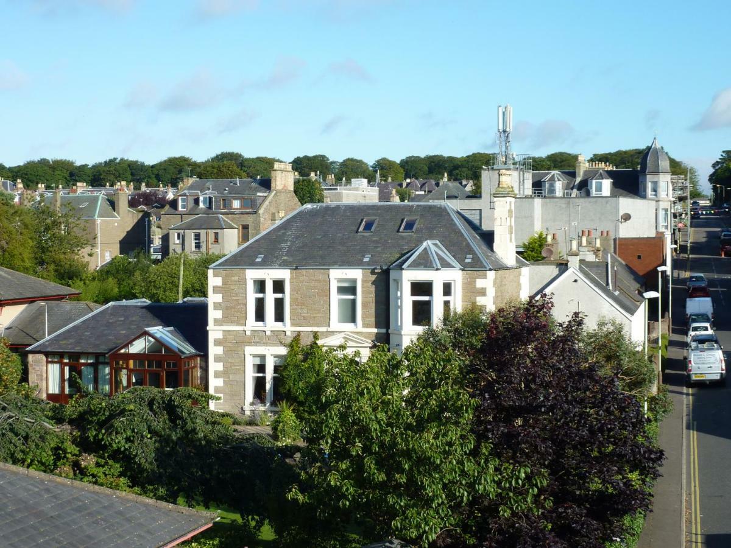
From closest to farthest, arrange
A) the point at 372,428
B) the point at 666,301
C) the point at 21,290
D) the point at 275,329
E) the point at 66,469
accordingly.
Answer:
1. the point at 372,428
2. the point at 66,469
3. the point at 275,329
4. the point at 21,290
5. the point at 666,301

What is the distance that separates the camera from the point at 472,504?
16.3 m

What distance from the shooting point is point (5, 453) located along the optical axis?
60.7 ft

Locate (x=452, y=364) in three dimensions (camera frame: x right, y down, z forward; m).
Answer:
(1.54, 1.60, 16.39)

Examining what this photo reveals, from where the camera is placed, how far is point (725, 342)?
1891 inches

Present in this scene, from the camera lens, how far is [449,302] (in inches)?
1164

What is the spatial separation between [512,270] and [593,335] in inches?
275

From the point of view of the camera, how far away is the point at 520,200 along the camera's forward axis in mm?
61375

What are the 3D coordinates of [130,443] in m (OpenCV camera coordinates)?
(-4.80, 3.47, 18.95)

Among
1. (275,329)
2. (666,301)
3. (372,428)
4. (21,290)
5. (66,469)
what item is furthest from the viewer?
(666,301)

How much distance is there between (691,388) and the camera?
38.3 metres

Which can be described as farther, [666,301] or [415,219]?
[666,301]

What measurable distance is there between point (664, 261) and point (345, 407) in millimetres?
43513

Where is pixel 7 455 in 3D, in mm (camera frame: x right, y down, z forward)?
(-7168, 3624, 18531)

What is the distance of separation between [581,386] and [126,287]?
43616 mm

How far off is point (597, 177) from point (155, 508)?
226 feet

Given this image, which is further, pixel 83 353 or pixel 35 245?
pixel 35 245

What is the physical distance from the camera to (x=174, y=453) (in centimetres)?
1923

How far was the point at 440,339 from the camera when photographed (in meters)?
22.5

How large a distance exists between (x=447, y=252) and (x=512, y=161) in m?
17.7

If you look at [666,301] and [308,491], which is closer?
[308,491]

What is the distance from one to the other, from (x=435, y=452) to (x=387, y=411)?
4.18ft

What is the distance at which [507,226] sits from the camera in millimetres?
31422
